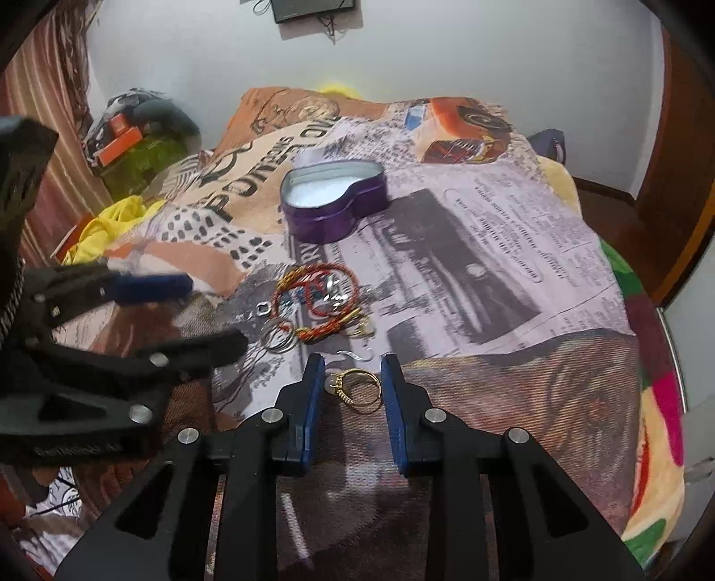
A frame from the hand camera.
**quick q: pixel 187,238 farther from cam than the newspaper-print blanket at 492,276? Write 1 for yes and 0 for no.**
1

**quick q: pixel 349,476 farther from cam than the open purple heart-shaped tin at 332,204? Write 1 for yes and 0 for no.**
0

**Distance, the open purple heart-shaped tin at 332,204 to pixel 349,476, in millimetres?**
about 175 mm

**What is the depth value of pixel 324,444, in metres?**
about 0.107 m

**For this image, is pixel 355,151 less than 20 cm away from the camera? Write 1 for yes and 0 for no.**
0

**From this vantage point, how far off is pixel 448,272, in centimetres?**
about 17.0 cm

